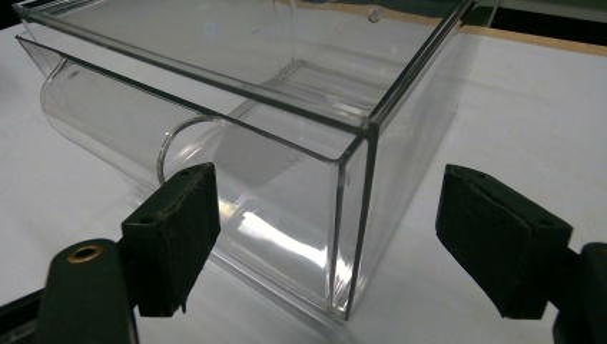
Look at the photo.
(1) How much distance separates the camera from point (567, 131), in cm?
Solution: Point (567, 131) sits about 22.3 cm away.
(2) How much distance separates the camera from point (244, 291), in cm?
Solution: Point (244, 291) sits about 15.4 cm away.
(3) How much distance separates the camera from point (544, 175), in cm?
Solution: Point (544, 175) sits about 19.6 cm away.
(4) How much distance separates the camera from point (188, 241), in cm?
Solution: Point (188, 241) sits about 7.6 cm away.
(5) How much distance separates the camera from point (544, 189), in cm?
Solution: Point (544, 189) sits about 18.8 cm away.
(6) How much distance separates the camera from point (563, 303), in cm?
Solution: Point (563, 303) sits about 6.3 cm away.
